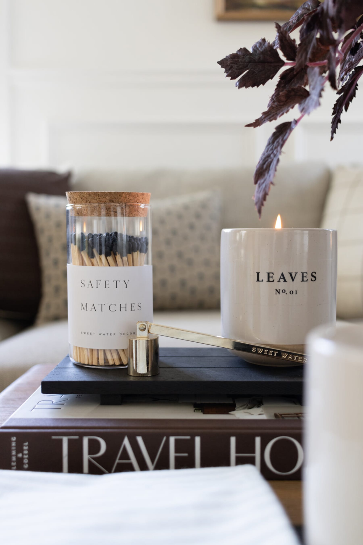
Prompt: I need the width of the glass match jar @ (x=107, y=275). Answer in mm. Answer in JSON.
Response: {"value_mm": 58}

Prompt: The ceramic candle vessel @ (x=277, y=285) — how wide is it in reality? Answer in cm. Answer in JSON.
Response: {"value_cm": 8.2}

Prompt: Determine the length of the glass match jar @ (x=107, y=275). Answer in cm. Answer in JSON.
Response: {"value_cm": 12.3}

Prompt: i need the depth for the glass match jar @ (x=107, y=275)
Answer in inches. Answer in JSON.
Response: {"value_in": 18.5}

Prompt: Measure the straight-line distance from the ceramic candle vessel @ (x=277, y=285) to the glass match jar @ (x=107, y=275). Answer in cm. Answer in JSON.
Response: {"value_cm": 11.6}

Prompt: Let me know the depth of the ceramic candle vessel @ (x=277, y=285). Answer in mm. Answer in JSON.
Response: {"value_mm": 457}

